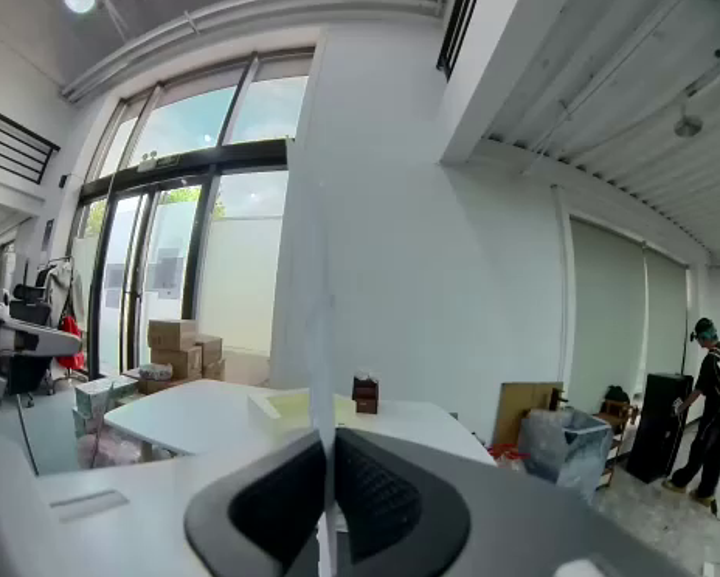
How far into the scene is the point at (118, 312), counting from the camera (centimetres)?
Approx. 182.5 centimetres
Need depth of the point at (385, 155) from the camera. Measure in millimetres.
Approx. 1742 millimetres
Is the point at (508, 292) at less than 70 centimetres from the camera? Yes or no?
No
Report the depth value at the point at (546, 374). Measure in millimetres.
Approx. 1536 millimetres
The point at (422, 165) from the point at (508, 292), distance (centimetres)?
Approx. 114.9 centimetres
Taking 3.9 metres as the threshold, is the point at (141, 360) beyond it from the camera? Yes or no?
No
